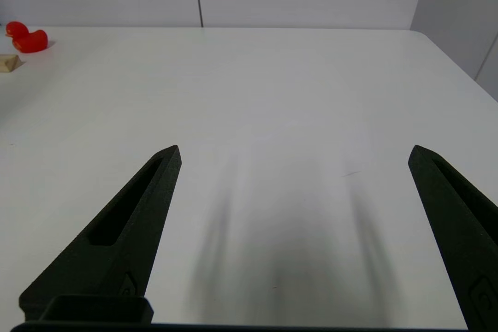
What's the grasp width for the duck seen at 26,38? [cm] Approximately 3.6 cm.
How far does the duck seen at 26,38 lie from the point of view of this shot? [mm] Approximately 445 mm.
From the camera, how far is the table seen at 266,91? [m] Approximately 0.389 m.
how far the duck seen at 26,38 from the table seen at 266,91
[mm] Approximately 378 mm.
